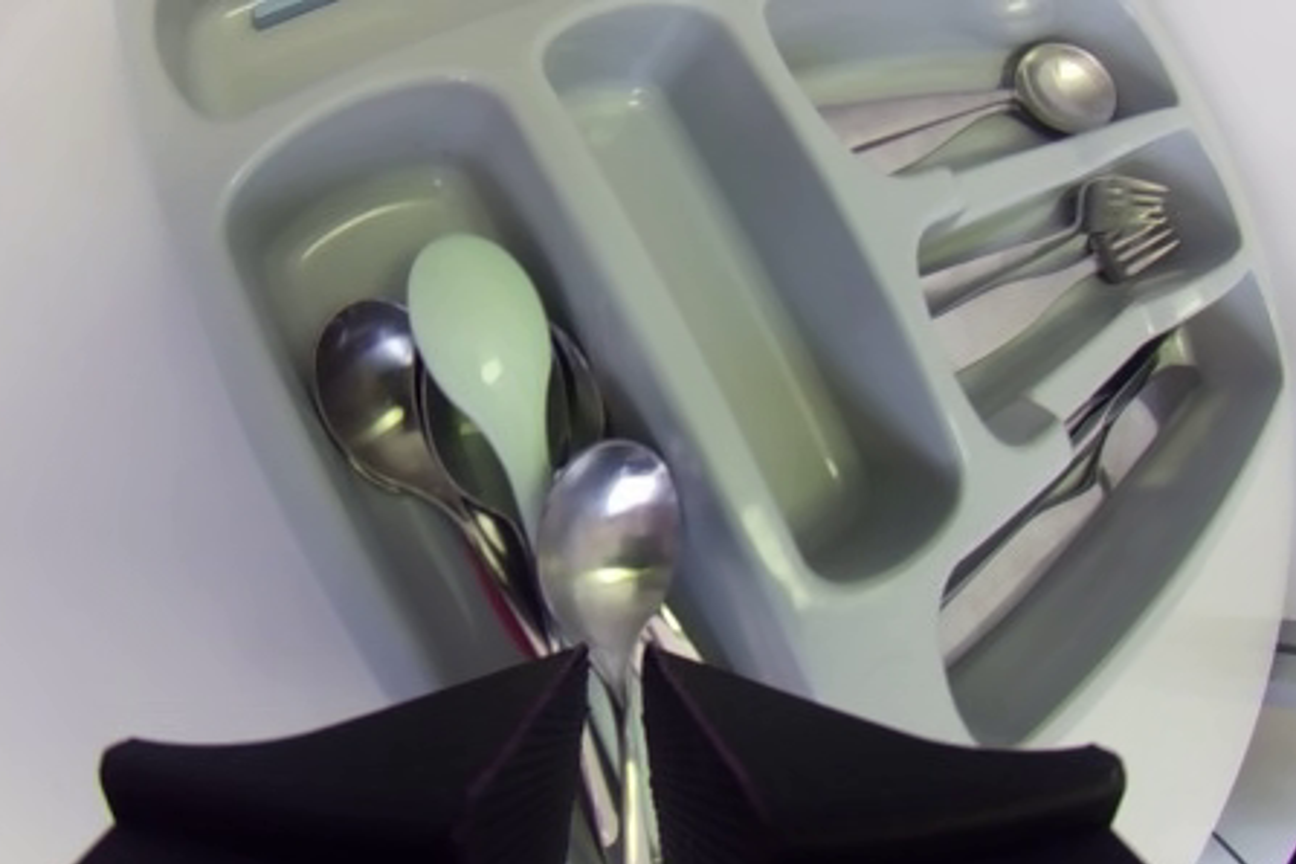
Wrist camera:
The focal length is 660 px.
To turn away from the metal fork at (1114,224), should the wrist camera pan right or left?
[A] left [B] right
A
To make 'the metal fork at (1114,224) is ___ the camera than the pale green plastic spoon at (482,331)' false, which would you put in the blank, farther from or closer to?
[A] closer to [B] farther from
A
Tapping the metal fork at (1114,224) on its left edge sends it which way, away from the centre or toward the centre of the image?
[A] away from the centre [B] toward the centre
A
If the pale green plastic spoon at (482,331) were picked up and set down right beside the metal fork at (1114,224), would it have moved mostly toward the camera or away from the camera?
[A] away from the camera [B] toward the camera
A
